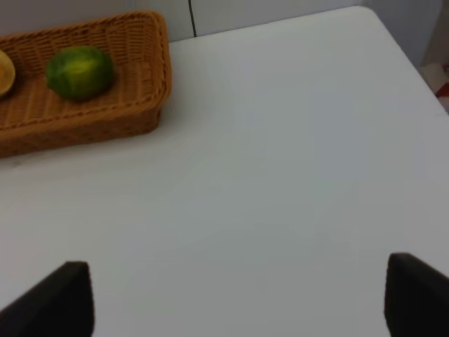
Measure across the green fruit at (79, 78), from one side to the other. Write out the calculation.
Actual span ≈ 6.6 cm
Edges: (77, 46), (82, 100)
Span in pixels = √((82 - 77)² + (100 - 46)²) = 54 px
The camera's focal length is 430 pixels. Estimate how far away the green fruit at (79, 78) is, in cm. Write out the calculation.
Distance from the camera = focal length · actual span / span in pixels = 430 · 6.6 / 54 = 52.6 cm
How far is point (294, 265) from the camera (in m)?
0.399
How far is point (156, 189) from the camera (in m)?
0.472
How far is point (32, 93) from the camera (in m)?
0.584
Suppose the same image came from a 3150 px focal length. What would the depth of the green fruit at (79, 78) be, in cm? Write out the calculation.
Distance from the camera = focal length · actual span / span in pixels = 3150 · 6.6 / 54 = 385.0 cm
